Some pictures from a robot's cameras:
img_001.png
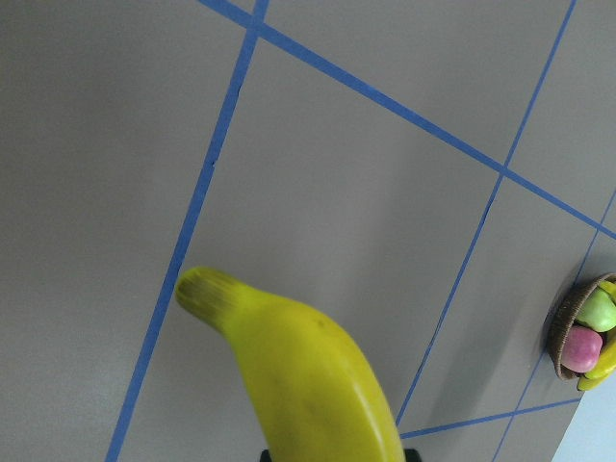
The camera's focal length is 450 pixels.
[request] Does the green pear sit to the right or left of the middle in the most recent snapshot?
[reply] right
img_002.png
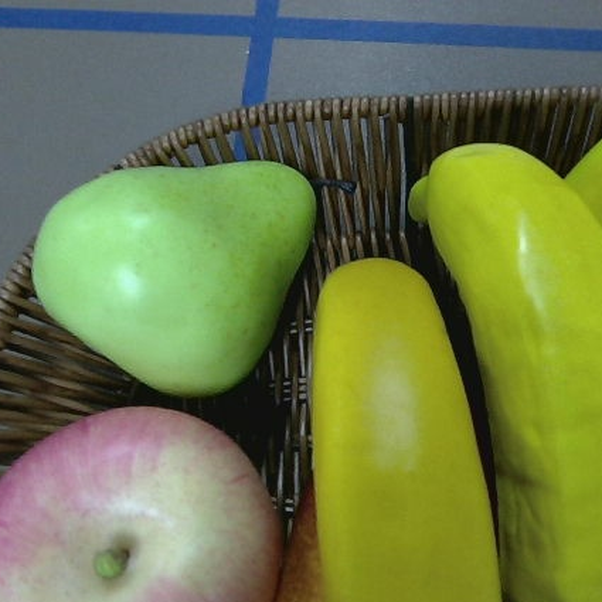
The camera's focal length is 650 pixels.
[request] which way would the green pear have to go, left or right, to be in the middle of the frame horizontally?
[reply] right
